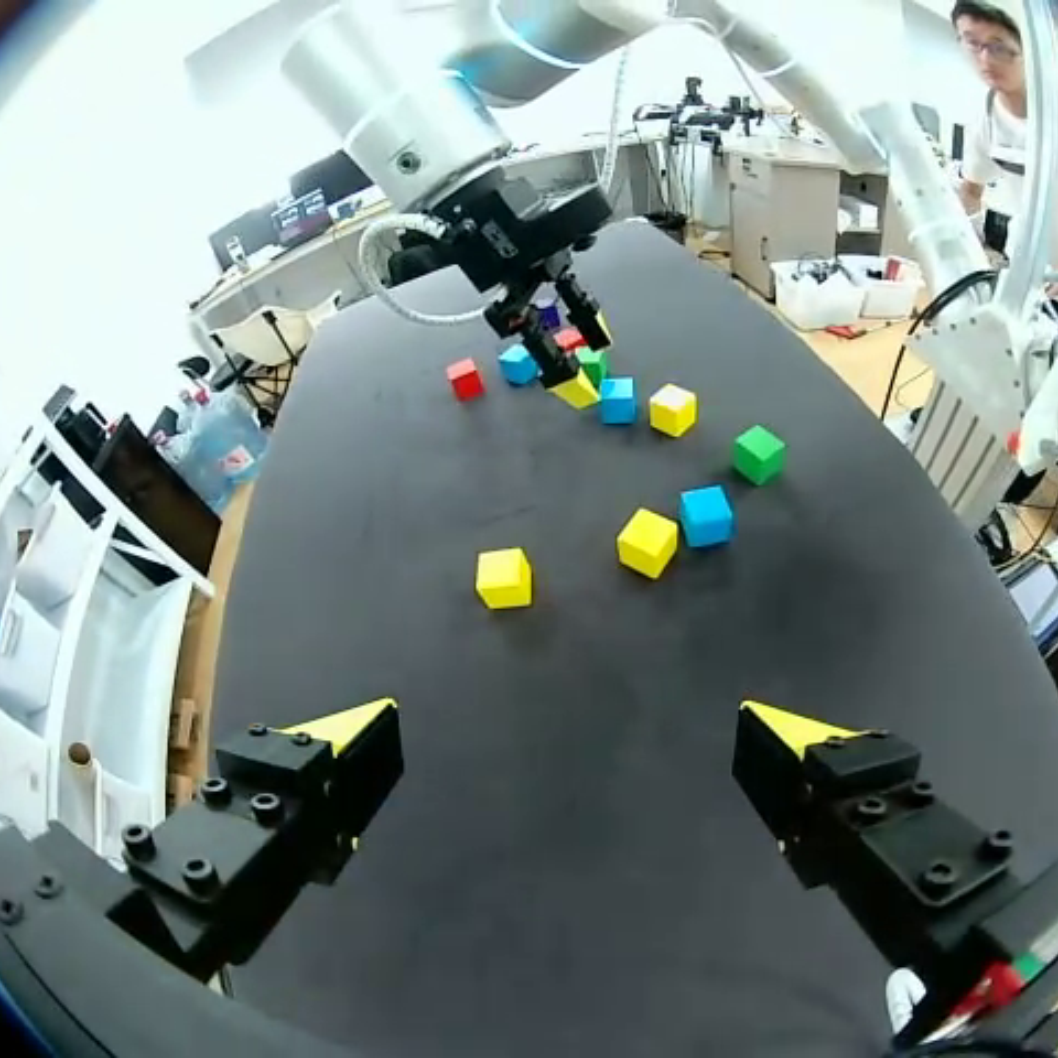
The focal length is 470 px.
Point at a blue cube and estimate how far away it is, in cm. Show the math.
Pixel: (708, 519)
Opposite edges: (701, 491), (712, 545)
Size in the image = sqrt((712 - 701)^2 + (545 - 491)^2) = 55 px
Physical size ≈ 3.9 cm
Distance = focal length * physical size / size in the image = 470 * 3.9 / 55 = 33.3 cm
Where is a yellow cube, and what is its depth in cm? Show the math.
Pixel: (649, 534)
Opposite edges: (634, 569), (660, 516)
Size in the image = sqrt((660 - 634)^2 + (569 - 516)^2) = 59 px
Physical size ≈ 4.0 cm
Distance = focal length * physical size / size in the image = 470 * 4.0 / 59 = 31.9 cm
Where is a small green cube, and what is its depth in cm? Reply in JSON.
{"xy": [757, 446], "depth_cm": 33.4}
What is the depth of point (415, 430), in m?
0.473
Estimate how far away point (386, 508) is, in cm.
41.2
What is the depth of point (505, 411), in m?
0.461
